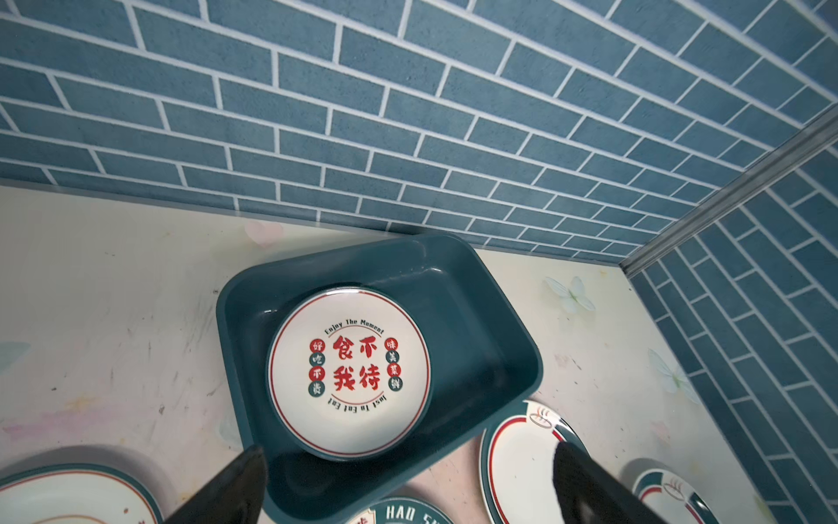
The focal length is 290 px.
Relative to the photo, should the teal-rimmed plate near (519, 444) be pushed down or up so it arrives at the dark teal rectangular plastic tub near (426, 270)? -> up
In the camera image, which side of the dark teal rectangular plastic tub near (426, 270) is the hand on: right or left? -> left
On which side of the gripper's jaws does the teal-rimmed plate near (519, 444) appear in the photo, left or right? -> right
